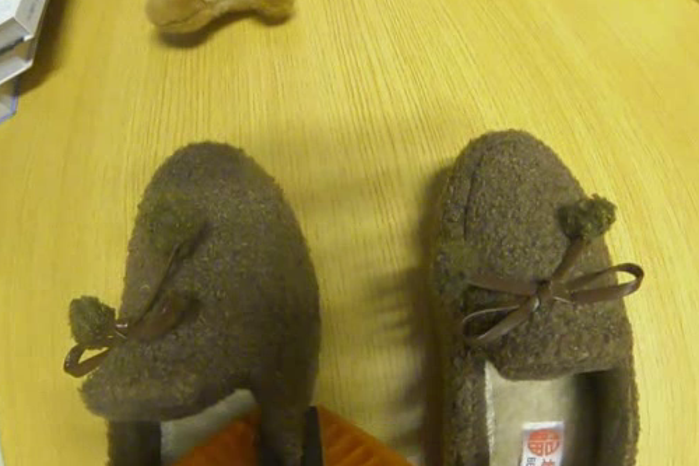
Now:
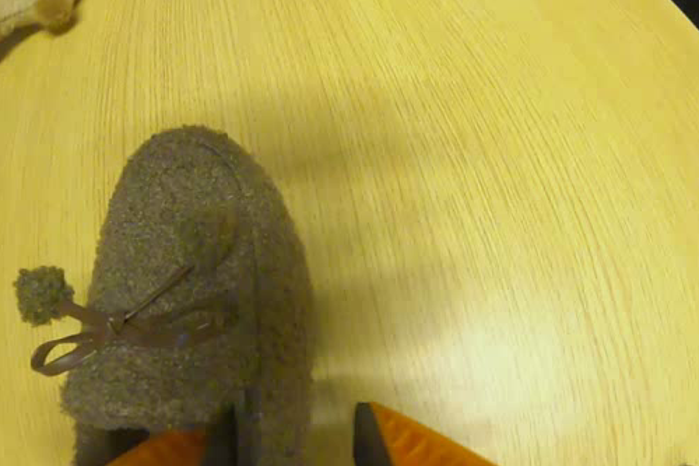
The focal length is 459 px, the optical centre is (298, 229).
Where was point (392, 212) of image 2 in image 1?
[628, 214]
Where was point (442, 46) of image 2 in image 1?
[635, 84]
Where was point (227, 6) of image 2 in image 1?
[454, 23]
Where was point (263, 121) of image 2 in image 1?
[521, 132]
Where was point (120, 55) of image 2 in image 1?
[360, 54]
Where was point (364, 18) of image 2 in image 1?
[574, 52]
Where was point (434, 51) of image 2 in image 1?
[631, 87]
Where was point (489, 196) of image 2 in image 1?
[684, 206]
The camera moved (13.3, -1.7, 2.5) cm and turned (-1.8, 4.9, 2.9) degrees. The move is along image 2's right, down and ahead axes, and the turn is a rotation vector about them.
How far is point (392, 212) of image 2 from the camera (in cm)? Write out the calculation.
Same point in image 1: (628, 214)
Lens distortion: too large to triangulate
Depth ≈ 21.5 cm
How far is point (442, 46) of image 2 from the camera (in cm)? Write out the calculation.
Same point in image 1: (635, 84)
Lens distortion: too large to triangulate
Depth ≈ 24.5 cm
